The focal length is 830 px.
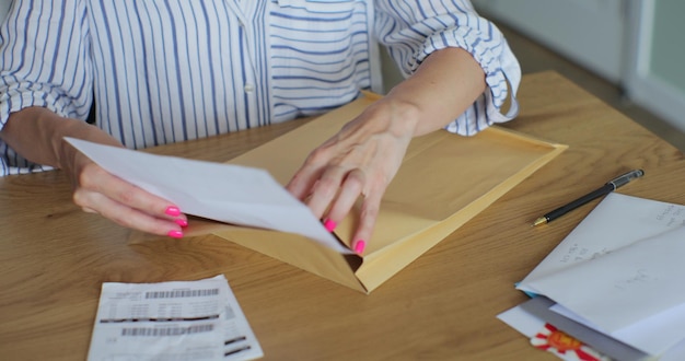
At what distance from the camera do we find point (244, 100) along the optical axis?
140 centimetres

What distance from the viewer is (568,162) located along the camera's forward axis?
43.9 inches

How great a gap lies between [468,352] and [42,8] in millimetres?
813

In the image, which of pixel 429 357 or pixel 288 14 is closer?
pixel 429 357

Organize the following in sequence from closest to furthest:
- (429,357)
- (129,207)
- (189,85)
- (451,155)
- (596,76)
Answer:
(429,357) → (129,207) → (451,155) → (189,85) → (596,76)

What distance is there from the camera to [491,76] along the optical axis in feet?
3.92

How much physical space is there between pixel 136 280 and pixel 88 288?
2.0 inches

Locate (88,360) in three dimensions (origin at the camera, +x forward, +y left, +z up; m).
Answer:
(0.79, 0.24, -0.17)

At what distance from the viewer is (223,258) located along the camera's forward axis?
0.95m

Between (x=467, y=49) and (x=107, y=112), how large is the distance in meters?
0.61

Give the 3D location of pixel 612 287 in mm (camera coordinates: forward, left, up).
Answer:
(828, -269, -107)

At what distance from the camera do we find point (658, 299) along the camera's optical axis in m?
0.81

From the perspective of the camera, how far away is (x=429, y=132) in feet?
3.77

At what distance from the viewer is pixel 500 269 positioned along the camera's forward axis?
896mm

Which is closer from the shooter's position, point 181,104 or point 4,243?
point 4,243

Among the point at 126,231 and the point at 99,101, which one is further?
the point at 99,101

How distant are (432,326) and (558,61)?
9.55 feet

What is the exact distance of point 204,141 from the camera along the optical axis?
1.24 m

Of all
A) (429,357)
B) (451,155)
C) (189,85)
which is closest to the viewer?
(429,357)

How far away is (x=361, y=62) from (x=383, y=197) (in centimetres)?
52

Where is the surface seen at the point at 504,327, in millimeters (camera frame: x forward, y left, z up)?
(807, -158, -143)

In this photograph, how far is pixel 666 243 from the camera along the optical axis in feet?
2.94

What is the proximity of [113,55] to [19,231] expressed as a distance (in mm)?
411
